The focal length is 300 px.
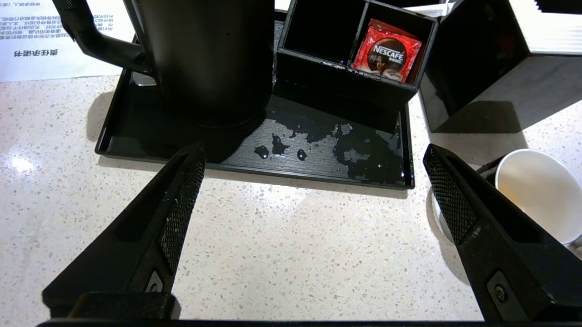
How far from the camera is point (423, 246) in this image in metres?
0.343

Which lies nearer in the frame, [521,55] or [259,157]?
[521,55]

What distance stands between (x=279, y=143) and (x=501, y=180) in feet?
0.788

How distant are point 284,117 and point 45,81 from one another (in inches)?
11.50

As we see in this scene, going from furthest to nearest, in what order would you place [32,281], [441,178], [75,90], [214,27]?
[75,90], [32,281], [214,27], [441,178]

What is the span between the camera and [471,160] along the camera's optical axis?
389 mm

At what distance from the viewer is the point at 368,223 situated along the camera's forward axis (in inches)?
13.60

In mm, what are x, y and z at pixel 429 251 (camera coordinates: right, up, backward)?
(158, -99, -342)

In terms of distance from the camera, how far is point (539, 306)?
0.213ft

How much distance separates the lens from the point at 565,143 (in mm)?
418

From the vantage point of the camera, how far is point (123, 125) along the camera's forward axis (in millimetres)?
340

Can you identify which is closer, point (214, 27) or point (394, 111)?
point (214, 27)

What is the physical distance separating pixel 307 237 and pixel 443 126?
0.221 meters

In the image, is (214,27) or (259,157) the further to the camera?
(259,157)

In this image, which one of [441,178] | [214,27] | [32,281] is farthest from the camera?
[32,281]

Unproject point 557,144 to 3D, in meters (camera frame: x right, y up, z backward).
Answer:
(0.374, 0.031, -0.415)

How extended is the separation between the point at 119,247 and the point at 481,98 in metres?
0.356

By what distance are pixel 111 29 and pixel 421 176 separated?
1.464 ft

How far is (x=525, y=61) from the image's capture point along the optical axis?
261 millimetres

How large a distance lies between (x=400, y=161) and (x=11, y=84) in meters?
0.477

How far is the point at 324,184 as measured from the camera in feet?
1.159

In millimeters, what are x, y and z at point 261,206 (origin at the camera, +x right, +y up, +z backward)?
(-37, -46, -339)

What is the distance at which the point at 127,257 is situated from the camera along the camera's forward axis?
7.0cm
